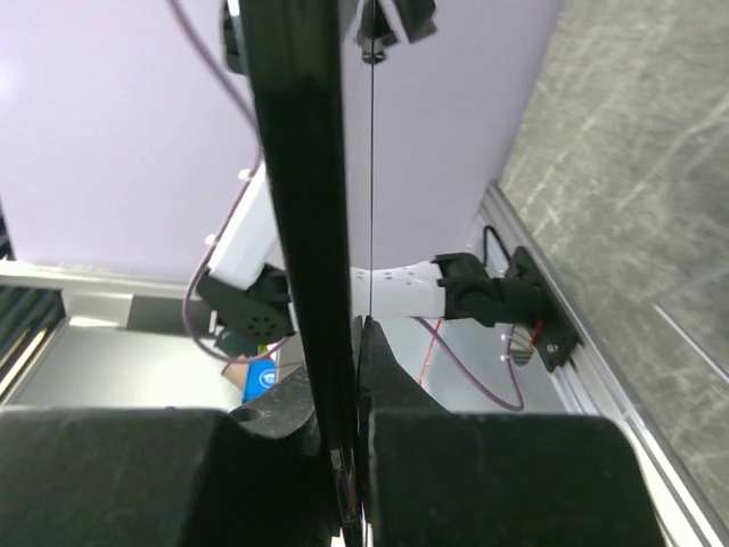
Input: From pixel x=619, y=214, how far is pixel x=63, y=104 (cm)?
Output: ~80.9 cm
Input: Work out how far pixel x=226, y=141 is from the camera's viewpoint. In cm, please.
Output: ~73.8 cm
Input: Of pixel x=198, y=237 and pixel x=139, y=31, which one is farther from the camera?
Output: pixel x=198, y=237
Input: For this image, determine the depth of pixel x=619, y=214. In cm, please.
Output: ~48.0 cm
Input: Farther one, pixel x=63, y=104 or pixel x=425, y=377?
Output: pixel x=425, y=377
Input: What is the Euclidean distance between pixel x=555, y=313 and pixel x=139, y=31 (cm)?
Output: ~69.8 cm
